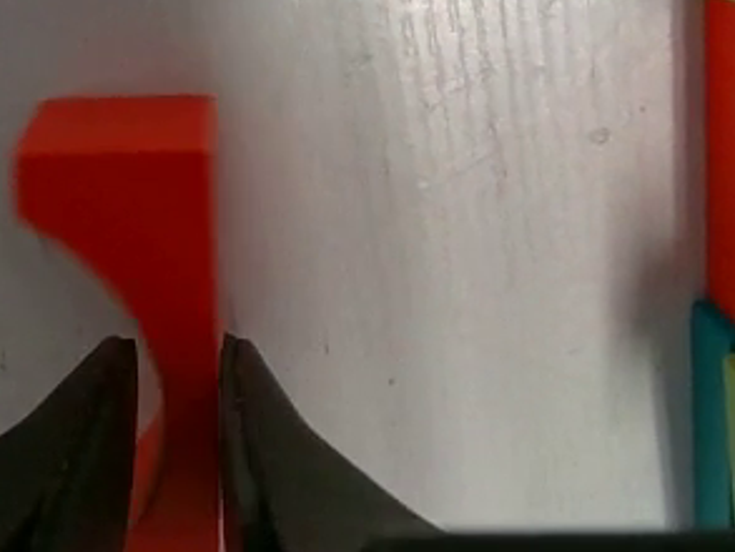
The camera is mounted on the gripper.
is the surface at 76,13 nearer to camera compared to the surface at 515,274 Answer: yes
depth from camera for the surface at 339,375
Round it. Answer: 16 cm
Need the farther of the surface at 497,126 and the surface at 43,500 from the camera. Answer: the surface at 497,126
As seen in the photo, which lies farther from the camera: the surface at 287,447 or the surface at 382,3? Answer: the surface at 382,3
